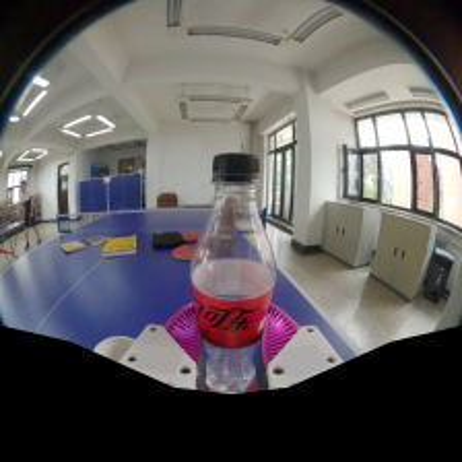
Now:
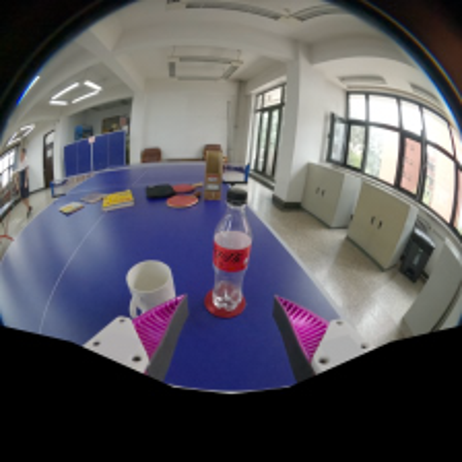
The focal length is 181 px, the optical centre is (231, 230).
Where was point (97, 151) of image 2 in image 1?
[114, 192]
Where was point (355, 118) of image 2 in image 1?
[366, 146]
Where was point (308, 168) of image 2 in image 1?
[326, 207]
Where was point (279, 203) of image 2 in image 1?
[299, 248]
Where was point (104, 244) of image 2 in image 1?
[94, 295]
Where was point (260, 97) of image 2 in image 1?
[273, 138]
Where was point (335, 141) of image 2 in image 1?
[349, 175]
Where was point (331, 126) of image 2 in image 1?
[344, 159]
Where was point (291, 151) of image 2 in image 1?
[308, 191]
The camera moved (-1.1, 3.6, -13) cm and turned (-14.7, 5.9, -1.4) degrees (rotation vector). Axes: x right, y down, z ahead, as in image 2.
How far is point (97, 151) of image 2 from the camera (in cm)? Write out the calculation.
Same point in image 1: (114, 192)
Lens distortion: too large to triangulate
Depth by eye ≈ 463.8 cm
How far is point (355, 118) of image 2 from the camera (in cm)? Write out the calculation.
Same point in image 1: (366, 146)
Lens distortion: too large to triangulate
Depth by eye ≈ 259.1 cm
